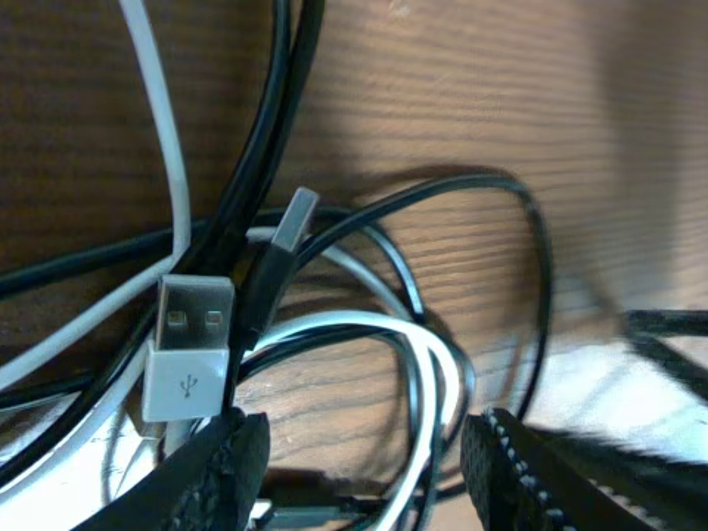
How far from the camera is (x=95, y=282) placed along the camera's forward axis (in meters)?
0.094

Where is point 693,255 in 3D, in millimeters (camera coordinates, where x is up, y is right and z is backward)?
(5, 188, -257)

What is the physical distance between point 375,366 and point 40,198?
9.3 centimetres

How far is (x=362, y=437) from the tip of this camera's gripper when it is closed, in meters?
0.054

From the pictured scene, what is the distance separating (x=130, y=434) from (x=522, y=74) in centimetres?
14.6

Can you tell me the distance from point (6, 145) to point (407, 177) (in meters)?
0.089

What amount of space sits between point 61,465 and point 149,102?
2.91 inches

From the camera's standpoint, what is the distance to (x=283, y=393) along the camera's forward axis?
12.5 cm

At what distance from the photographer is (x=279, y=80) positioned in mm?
101

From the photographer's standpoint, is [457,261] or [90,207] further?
[457,261]

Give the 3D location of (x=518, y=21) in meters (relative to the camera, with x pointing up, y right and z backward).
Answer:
(0.073, 0.049, -0.141)

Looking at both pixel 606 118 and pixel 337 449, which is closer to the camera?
pixel 337 449

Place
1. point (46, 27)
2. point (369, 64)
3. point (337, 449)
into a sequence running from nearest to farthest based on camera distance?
point (46, 27) < point (369, 64) < point (337, 449)

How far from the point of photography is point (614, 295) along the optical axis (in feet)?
0.707

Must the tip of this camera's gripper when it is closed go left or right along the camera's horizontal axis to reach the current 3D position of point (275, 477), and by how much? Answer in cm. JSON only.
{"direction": "left", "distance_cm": 2.3}

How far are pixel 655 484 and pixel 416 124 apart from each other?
0.118 meters

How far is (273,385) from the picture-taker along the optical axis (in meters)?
0.123

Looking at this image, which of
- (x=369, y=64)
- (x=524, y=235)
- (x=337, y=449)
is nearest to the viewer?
(x=369, y=64)

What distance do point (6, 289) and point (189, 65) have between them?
0.173ft

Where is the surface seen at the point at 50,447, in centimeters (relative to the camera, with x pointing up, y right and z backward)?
(-3.5, -5.8, -9.3)

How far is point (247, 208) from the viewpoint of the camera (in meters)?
0.103

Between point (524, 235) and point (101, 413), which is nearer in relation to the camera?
point (101, 413)

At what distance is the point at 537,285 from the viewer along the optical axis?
0.178 meters

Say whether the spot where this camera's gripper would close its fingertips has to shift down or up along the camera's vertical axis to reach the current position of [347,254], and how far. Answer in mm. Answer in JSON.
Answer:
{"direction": "up", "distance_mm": 37}

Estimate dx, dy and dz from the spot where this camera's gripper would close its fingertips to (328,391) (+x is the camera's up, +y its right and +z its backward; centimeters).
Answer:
(-0.1, -0.9, -3.9)

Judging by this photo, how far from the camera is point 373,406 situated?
0.476 ft

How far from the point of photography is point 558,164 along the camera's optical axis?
16.8cm
